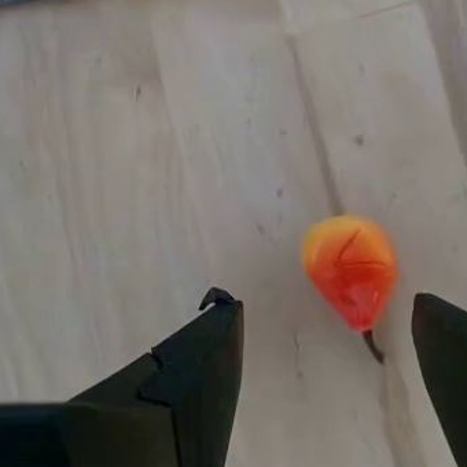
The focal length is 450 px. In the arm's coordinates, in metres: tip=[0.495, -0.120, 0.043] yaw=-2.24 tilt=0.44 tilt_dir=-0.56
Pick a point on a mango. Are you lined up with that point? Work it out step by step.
Mango: at (352, 268)
Spot straight below the gripper: (323, 304)
Error right in the image ≈ 0.008 m
Error up in the image ≈ 0.011 m
Image right, in the arm's axes = (cos(yaw), sin(yaw)) = (cos(-2.24), sin(-2.24)) = (-0.620, -0.784)
Image up, in the arm's axes = (-sin(yaw), cos(yaw)) = (0.784, -0.620)
Move = error right × image right + error up × image up = 0.008 × (-0.620, -0.784) + 0.011 × (0.784, -0.620) = (0.004, -0.013) m
Goal = tip + move = (0.495, -0.120) + (0.004, -0.013) = (0.499, -0.133) m
Distance to move = √(0.004² + (-0.013)²) = 0.014 m
Lined up (within 0.02 m)? 0.014 < 0.02, so yes
